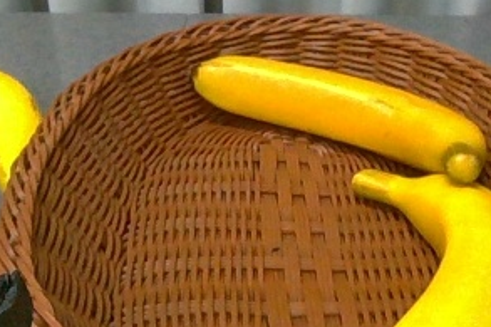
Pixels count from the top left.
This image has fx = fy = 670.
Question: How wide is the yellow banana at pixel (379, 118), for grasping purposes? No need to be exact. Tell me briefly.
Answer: Just about 4 centimeters.

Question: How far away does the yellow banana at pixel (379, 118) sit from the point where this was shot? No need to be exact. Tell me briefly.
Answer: 37 centimeters or so.

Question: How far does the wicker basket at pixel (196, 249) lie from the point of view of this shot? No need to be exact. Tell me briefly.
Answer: The camera is 32 centimeters from the wicker basket at pixel (196, 249).

